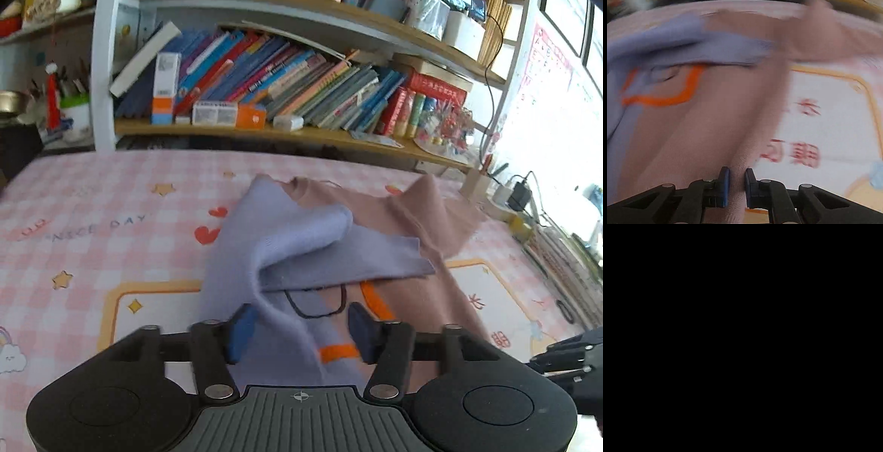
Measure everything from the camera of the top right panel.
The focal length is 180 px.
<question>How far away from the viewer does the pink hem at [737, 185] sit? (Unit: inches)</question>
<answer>5.3 inches</answer>
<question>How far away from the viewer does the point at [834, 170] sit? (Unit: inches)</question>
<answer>6.8 inches</answer>
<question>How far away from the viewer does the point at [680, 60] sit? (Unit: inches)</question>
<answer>10.7 inches</answer>
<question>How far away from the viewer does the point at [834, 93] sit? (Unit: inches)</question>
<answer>9.3 inches</answer>
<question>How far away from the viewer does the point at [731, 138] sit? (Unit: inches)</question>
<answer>7.4 inches</answer>
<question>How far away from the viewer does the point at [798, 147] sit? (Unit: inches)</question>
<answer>7.5 inches</answer>
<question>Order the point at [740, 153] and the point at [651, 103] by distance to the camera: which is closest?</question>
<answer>The point at [740, 153]</answer>
